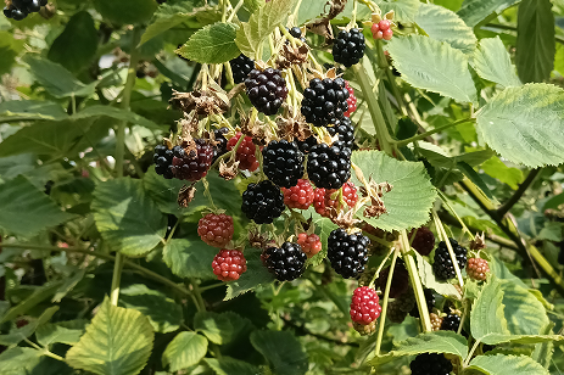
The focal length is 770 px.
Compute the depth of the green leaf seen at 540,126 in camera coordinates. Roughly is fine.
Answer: 15 inches
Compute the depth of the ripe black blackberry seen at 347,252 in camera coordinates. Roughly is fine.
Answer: 13 inches
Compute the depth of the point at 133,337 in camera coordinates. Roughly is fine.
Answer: 18 inches
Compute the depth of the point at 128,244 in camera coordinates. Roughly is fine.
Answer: 18 inches
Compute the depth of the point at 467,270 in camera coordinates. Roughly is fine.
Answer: 16 inches
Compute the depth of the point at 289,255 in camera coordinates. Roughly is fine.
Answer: 13 inches
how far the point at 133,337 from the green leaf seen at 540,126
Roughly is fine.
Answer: 10 inches
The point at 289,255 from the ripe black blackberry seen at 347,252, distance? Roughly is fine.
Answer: 1 inch
